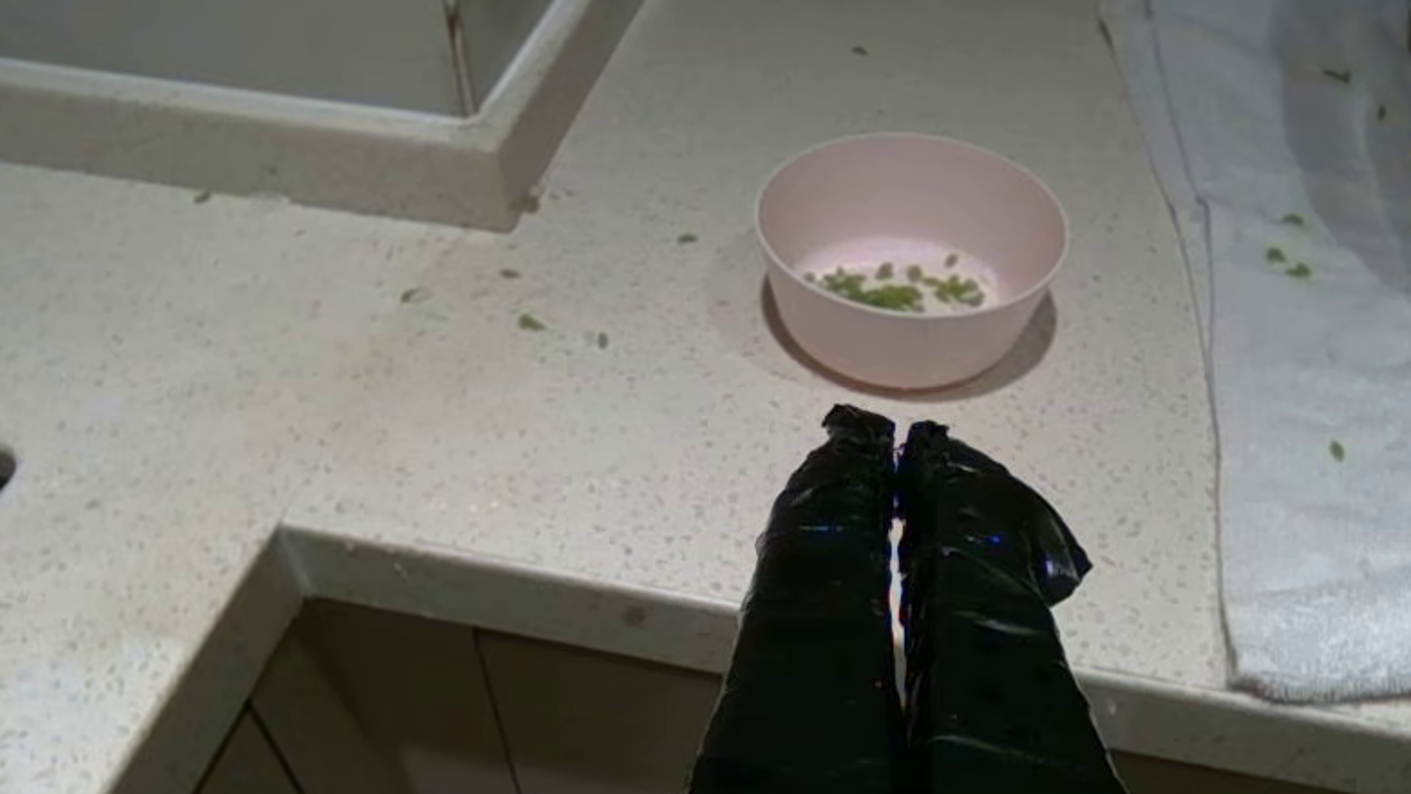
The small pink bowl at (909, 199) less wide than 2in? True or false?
False

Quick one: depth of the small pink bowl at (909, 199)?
About 20in

